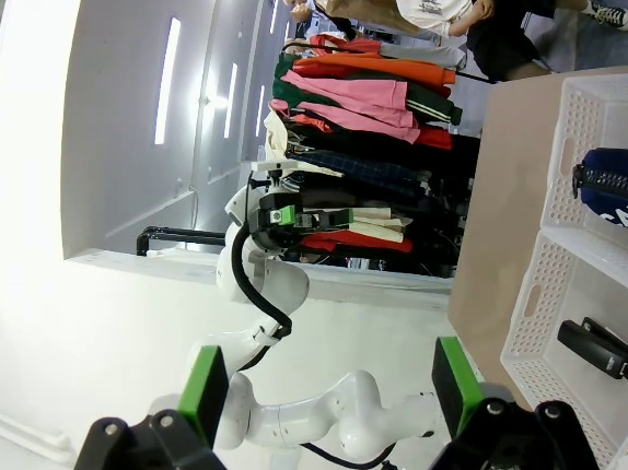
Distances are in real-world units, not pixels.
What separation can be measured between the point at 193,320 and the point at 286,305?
126.7cm

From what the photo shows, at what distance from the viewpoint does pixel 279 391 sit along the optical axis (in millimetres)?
2033

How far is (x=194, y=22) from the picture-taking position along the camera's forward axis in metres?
3.10

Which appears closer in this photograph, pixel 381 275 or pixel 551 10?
pixel 551 10

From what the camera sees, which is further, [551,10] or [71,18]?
[71,18]

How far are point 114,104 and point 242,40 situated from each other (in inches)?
116.64

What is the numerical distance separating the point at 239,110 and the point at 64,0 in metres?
3.59

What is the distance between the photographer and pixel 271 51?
561.1 cm

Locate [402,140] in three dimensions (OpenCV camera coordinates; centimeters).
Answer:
(40.3, -43.5, 176.1)

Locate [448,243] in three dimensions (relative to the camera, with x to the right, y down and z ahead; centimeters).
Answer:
(97.2, 5.9, 278.0)

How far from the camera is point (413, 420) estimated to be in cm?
85.9

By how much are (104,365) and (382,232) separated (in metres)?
1.67

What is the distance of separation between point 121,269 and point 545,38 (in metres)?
2.55

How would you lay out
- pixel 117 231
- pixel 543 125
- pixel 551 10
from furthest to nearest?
1. pixel 117 231
2. pixel 551 10
3. pixel 543 125

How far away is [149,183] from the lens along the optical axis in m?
2.86

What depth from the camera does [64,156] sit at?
1.72 meters

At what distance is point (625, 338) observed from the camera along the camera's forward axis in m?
0.36

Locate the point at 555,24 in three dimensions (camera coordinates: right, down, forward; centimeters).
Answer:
(126.1, -111.3, 161.0)

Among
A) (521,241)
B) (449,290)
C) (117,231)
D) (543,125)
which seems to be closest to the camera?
(543,125)

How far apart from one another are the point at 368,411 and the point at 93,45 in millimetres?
2163

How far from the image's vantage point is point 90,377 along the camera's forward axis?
1.92 m

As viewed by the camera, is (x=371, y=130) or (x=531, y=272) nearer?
(x=531, y=272)

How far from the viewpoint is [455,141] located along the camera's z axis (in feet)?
6.07
